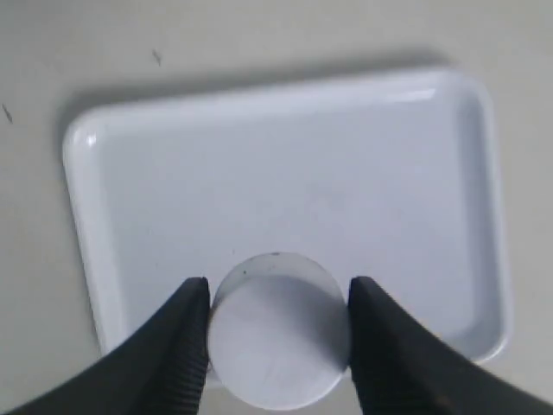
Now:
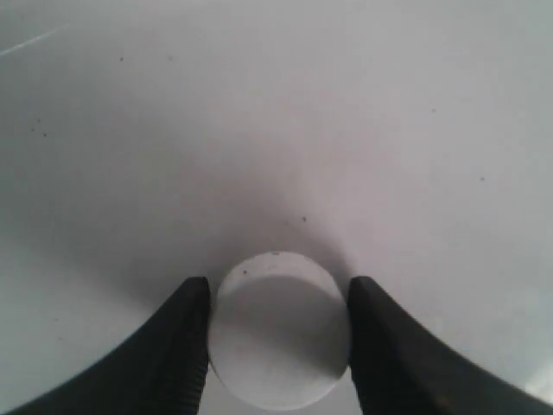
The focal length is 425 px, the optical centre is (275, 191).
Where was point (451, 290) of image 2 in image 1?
[381, 271]
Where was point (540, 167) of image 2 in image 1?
[432, 221]
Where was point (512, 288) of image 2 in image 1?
[410, 275]
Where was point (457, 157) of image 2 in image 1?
[395, 209]
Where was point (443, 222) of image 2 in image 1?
[383, 238]
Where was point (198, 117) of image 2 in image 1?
[277, 167]
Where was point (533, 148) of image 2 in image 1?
[431, 212]
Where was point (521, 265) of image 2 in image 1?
[416, 266]
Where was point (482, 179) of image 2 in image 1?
[405, 222]
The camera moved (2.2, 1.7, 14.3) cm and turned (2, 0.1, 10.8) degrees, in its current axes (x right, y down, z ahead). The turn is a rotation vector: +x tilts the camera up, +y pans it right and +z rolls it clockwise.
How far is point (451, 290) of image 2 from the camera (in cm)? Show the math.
Same point in image 1: (381, 271)
Lens distortion: small
Without the rotation = (381, 271) rotated by (-2, -0.1, -10.8) degrees = (395, 265)
Disparity in x = 395 - 451 = -56 px
Pixels from centre = 395 - 275 = 120 px
Depth = (focal length * move right - pixels from centre * move ahead) / disparity = (425 * 2.2 - 120 * 14.3) / (-56) = (935 - 1716) / (-56) = -781 / (-56) = 13.9 cm
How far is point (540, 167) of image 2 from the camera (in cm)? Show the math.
Same point in image 1: (432, 221)
Lens distortion: small
Without the rotation = (432, 221) rotated by (-2, -0.1, -10.8) degrees = (436, 206)
Disparity in x = 436 - 540 = -104 px
Pixels from centre = 436 - 275 = 161 px
Depth = (focal length * move right - pixels from centre * move ahead) / disparity = (425 * 2.2 - 161 * 14.3) / (-104) = (935 - 2302.3) / (-104) = -1367.3 / (-104) = 13.1 cm
